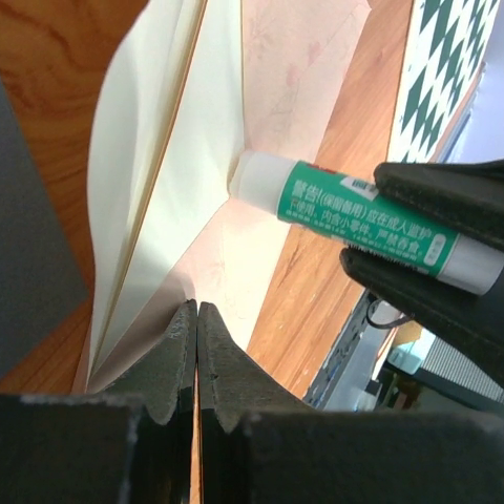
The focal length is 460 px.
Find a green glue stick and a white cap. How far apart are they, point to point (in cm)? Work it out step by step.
Green glue stick: at (323, 200), depth: about 12.6 cm
White cap: at (261, 173), depth: about 13.5 cm
Gap across the image: about 1.8 cm
Depth gap = 13.5 - 12.6 = 0.9 cm
Distance = sqrt(gap across the image^2 + depth gap^2) = sqrt(1.8^2 + 0.9^2) = 2.0 cm
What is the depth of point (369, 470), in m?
0.031
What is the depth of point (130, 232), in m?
0.112
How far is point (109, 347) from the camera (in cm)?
12.2
